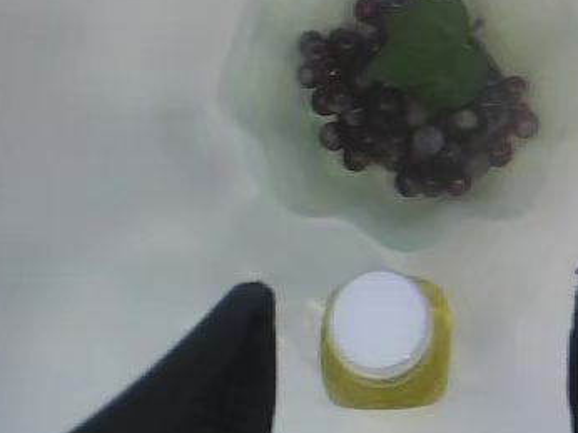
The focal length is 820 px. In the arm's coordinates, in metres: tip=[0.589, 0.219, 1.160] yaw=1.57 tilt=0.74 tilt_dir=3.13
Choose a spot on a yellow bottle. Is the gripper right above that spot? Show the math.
Yellow bottle: pixel (386, 325)
Going straight down, the gripper lands at: (406, 412)
Gap right in the image ≈ -0.009 m
Gap up in the image ≈ 0.028 m
Image right, in the arm's axes = (cos(yaw), sin(yaw)) = (cos(1.57), sin(1.57)) = (0.001, 1.000)
Image up, in the arm's axes = (-sin(yaw), cos(yaw)) = (-1.000, 0.001)
Move = gap right × image right + gap up × image up = -0.009 × (0.001, 1.000) + 0.028 × (-1.000, 0.001) = (-0.028, -0.009) m
Goal = tip + move = (0.589, 0.219) + (-0.028, -0.009) = (0.561, 0.210) m
Length of the move = √((-0.028)² + (-0.009)²) = 0.029 m
Lined up (within 0.02 m)? 0.029 ≥ 0.02, so no
